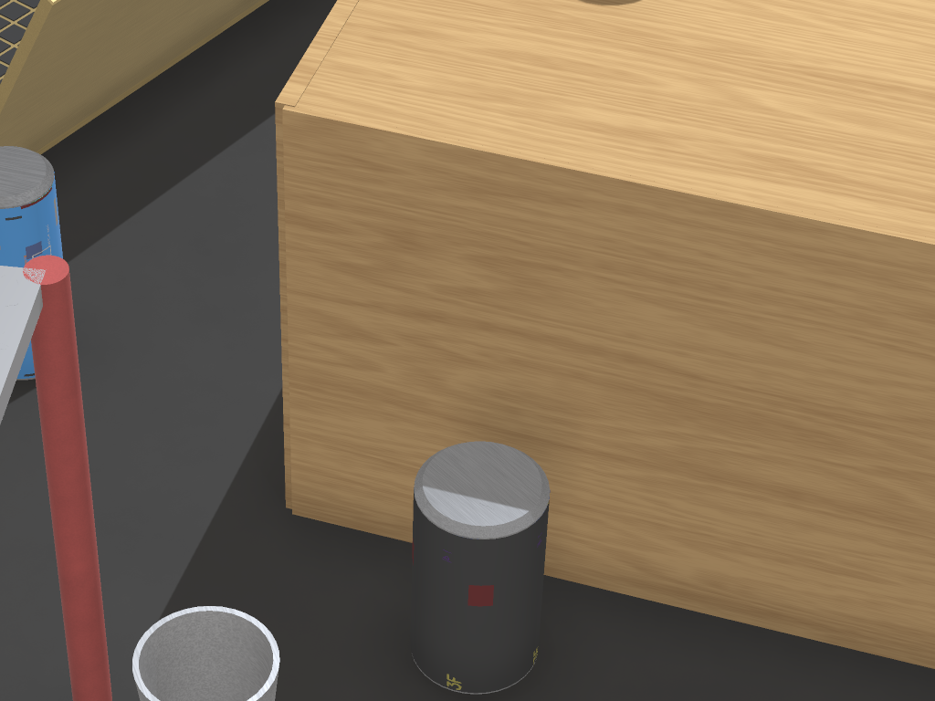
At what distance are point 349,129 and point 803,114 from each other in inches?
8.47

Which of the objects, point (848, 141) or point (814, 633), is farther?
point (814, 633)

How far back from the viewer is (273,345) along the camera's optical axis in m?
1.461

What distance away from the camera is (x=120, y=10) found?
1.473m

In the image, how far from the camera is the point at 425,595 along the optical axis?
123.3 cm

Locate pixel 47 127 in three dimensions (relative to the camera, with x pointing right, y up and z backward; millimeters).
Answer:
(-261, 139, -1555)

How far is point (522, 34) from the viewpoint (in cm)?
122.9

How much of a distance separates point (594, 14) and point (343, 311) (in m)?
0.194

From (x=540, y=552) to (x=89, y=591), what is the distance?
0.718ft

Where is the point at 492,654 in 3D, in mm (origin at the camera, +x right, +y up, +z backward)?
(13, -152, -1245)

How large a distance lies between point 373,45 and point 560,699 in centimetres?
34.2

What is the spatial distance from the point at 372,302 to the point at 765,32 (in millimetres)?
236

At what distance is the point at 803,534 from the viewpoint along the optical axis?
1256mm

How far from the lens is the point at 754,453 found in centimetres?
123.0

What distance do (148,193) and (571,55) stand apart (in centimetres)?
43.0

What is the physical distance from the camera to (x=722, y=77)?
120.7 cm

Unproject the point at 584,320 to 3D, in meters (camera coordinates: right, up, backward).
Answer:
(0.057, 0.014, -1.207)

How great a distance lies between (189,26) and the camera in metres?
1.621

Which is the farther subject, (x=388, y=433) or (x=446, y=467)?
(x=388, y=433)

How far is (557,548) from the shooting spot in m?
1.315

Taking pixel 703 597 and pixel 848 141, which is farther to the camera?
pixel 703 597
